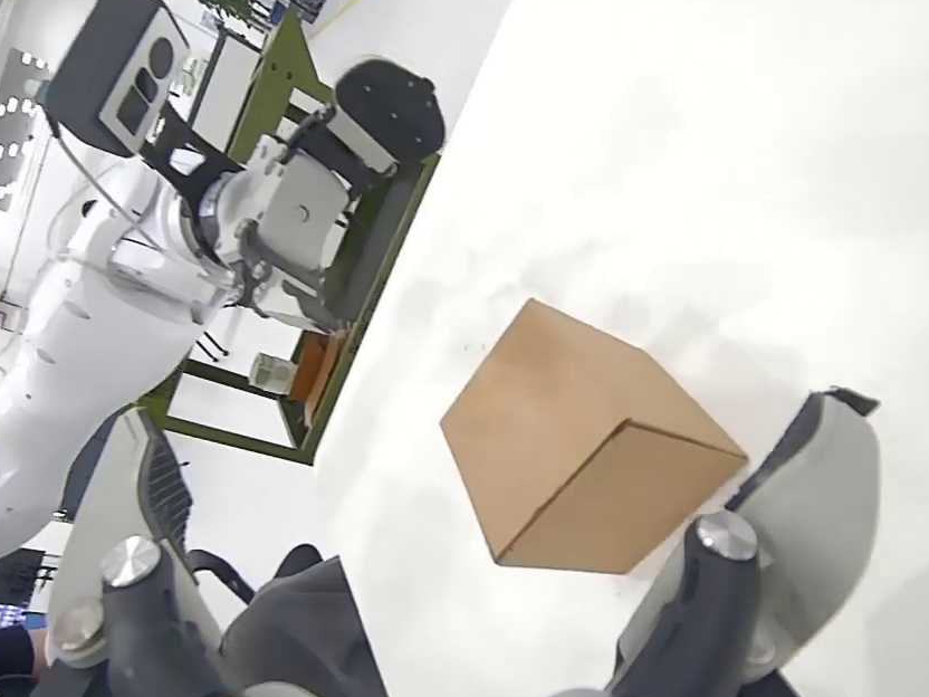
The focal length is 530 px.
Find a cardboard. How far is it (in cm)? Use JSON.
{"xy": [585, 457], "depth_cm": 18.2}
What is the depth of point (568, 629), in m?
0.271
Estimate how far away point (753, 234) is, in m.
0.241
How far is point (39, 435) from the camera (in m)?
0.403
